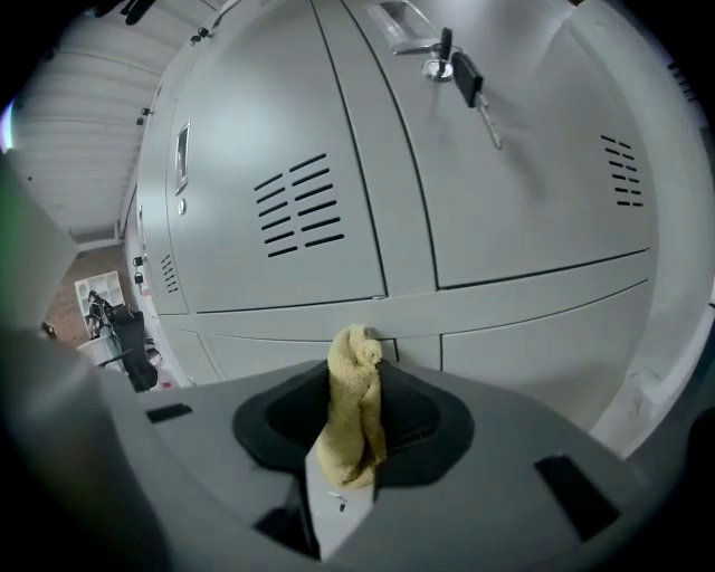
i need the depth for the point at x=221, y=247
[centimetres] Approximately 13.9 centimetres.
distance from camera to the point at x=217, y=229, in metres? Looks like 0.136 metres.
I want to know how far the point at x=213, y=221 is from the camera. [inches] The camera is 5.3 inches from the point at x=213, y=221.
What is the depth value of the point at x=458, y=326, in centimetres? The depth is 10.0 centimetres.
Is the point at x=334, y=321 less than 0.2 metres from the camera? Yes.
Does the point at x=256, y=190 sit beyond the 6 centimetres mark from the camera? Yes.
